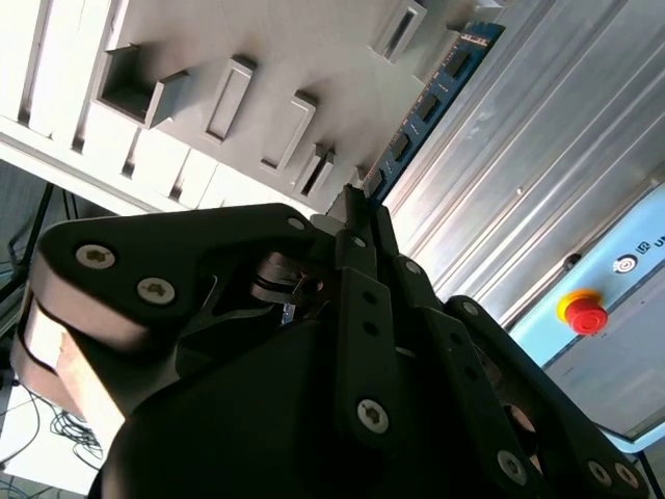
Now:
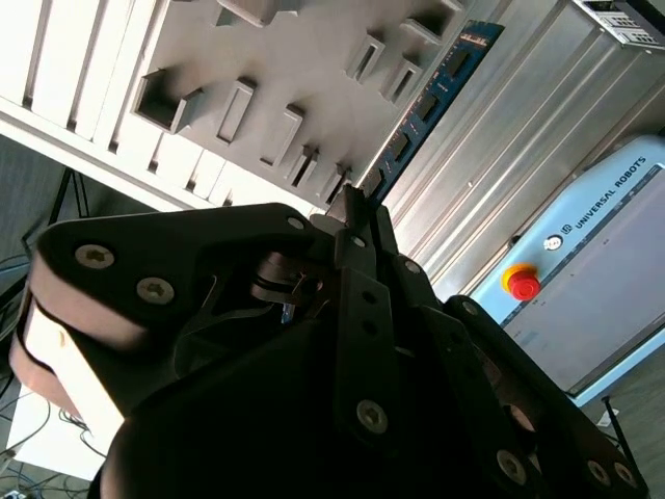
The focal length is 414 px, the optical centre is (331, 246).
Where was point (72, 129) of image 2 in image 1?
[25, 123]
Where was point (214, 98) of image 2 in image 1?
[203, 83]
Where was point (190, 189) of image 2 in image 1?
[175, 198]
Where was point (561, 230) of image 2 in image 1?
[636, 249]
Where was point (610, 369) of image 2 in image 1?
out of view
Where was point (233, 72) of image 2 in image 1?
[226, 49]
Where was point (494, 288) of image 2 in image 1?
[546, 318]
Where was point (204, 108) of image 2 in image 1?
[190, 96]
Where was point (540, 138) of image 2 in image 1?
[612, 135]
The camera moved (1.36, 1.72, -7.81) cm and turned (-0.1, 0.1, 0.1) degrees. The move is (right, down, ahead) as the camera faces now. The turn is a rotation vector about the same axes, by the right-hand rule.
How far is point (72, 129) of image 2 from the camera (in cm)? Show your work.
Same point in image 1: (25, 123)
Lens distortion: small
Without the rotation = (25, 123) rotated by (0.1, -0.1, -0.1) degrees = (24, 123)
Parallax in x = 24 - 72 = -48 px
Pixels from centre = 24 - 331 = -307 px
Depth = (focal length * move right - pixels from centre * move ahead) / parallax = (414 * 1.36 - (-307) * (-7.81)) / (-48) = (563.04 - 2397.67) / (-48) = -1834.63 / (-48) = 38.2 cm
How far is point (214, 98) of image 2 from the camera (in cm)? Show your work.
Same point in image 1: (203, 83)
Lens distortion: small
Without the rotation = (203, 83) rotated by (0.1, -0.1, -0.1) degrees = (202, 82)
Parallax in y = 82 - 98 = -16 px
Pixels from centre = 82 - 246 = -164 px
Depth = (focal length * move down - pixels from centre * move ahead) / parallax = (414 * 1.72 - (-164) * (-7.81)) / (-16) = (712.08 - 1280.84) / (-16) = -568.76 / (-16) = 35.5 cm
